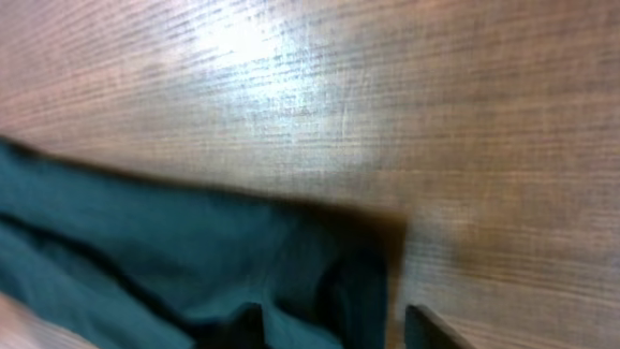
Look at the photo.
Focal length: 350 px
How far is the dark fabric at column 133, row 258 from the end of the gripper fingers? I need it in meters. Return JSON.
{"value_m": 0.141}
